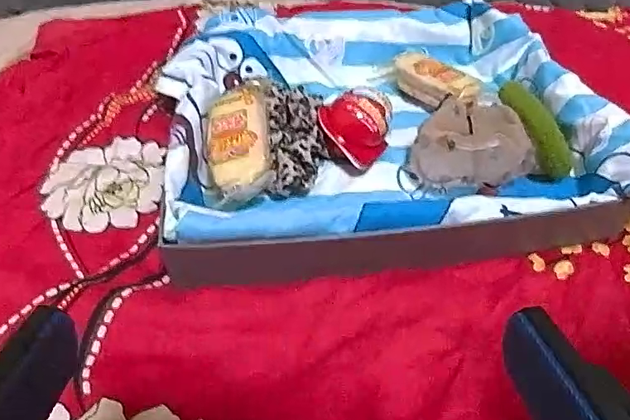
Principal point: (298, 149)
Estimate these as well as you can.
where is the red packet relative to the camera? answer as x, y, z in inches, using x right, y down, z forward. (1.6, -1.0, 13.3)
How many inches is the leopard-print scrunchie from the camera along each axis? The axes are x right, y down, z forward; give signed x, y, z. (-0.1, -0.7, 13.9)
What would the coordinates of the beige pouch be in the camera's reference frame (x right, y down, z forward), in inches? (4.6, -0.5, 12.8)
